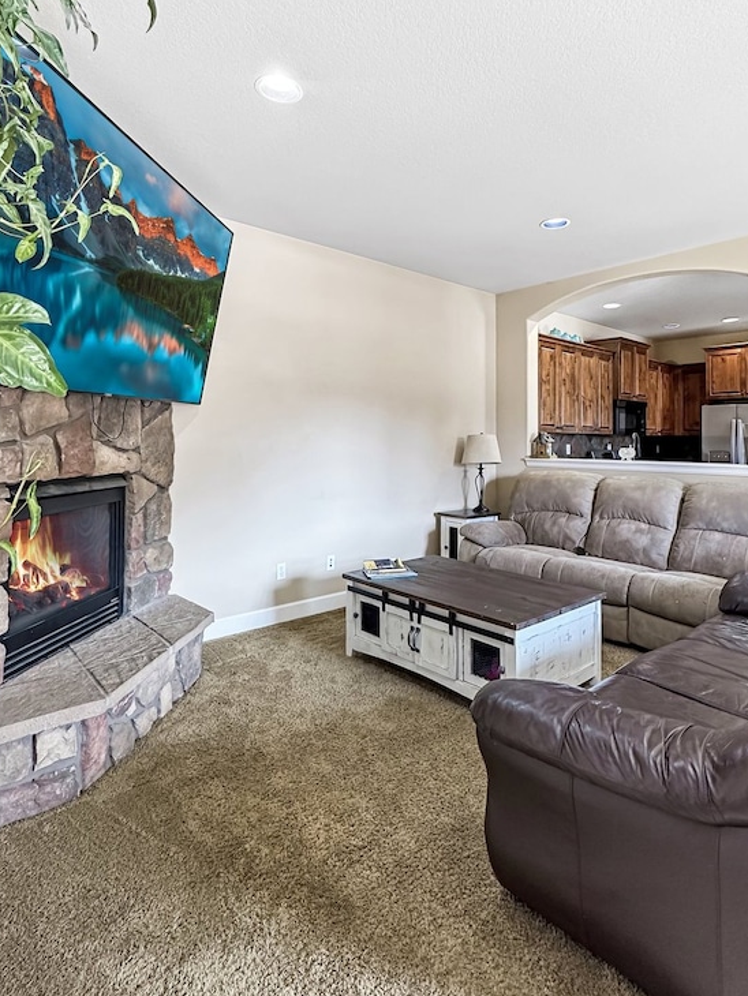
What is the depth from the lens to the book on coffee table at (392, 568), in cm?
322.7
